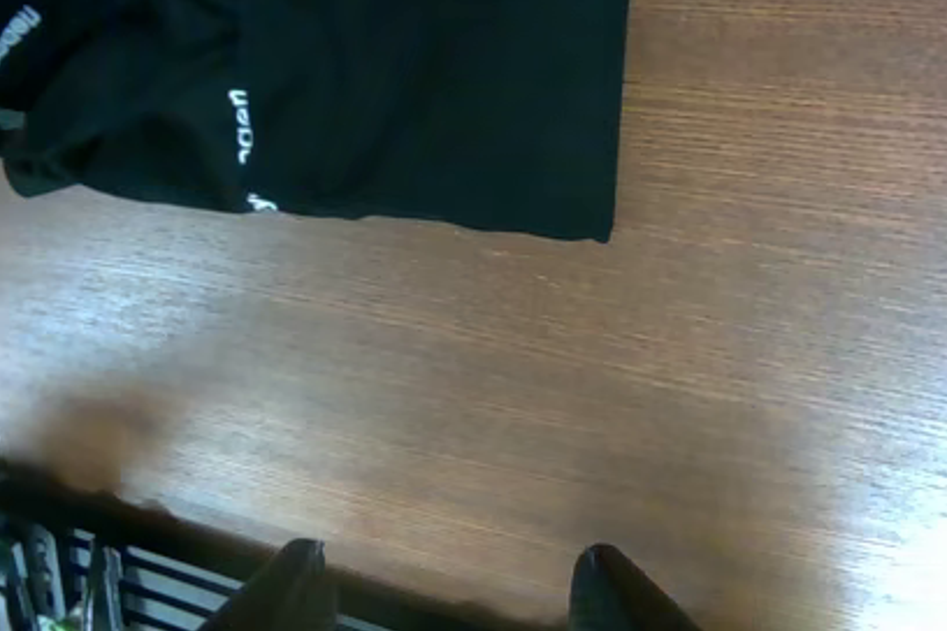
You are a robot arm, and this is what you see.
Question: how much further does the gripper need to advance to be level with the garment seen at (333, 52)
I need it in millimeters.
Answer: approx. 208 millimeters

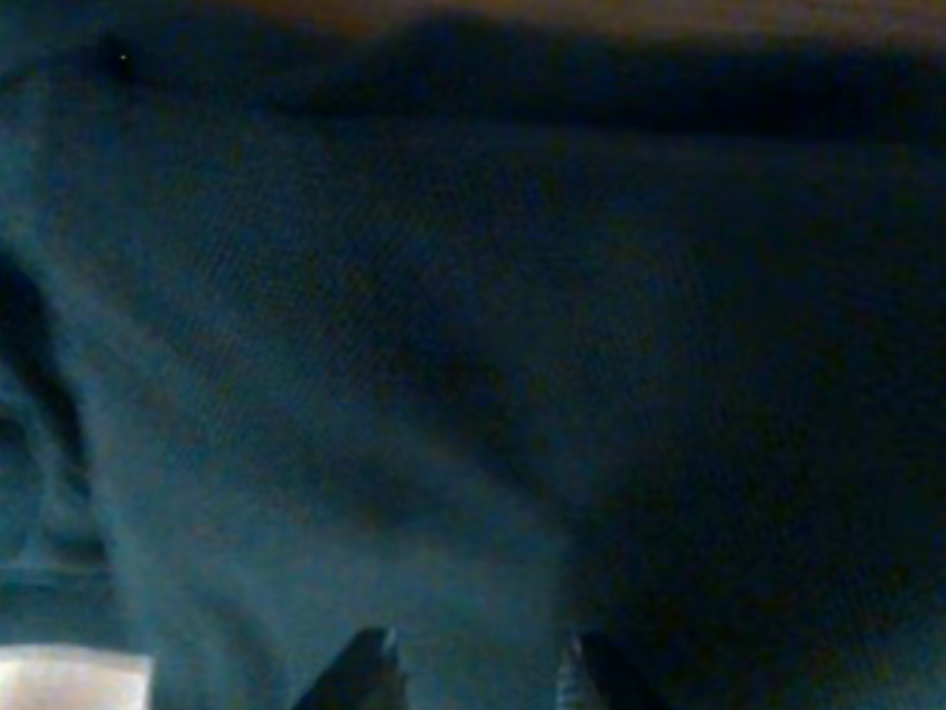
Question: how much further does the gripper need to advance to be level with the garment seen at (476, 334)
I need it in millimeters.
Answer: approx. 30 millimeters

